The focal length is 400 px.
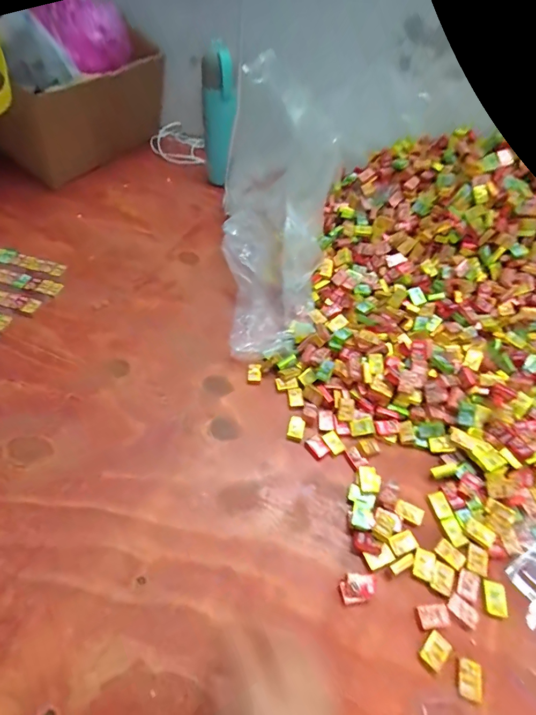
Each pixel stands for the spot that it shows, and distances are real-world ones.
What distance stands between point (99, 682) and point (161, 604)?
0.211 feet

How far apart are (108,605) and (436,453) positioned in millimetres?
358

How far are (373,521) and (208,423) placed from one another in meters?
0.201

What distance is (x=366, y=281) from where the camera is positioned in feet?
1.947

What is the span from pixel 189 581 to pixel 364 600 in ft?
0.509

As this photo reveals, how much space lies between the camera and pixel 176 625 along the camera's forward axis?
0.333 meters

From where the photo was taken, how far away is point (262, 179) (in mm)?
672

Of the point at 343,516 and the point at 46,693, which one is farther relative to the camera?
the point at 343,516

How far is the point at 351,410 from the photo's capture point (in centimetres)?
45.3

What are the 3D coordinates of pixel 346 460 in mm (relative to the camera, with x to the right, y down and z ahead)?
(85, 111, 428)

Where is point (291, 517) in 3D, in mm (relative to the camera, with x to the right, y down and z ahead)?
(24, 158, 392)

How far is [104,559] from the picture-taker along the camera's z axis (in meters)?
0.363

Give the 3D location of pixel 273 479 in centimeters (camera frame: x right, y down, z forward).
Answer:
(0.5, 12.8, 41.5)

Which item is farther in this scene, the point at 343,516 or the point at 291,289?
the point at 291,289

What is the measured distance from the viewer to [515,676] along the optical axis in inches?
12.63

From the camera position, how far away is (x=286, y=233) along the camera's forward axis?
52.9 cm

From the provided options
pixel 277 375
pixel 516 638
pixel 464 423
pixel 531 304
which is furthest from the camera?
pixel 531 304

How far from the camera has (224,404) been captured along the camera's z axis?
1.532 feet

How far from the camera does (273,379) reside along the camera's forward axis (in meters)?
0.488

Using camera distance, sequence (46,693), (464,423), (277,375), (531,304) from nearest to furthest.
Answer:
(46,693)
(464,423)
(277,375)
(531,304)

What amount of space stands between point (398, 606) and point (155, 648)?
21.0 cm

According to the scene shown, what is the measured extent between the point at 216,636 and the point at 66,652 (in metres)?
0.120

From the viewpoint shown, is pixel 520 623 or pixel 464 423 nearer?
pixel 520 623
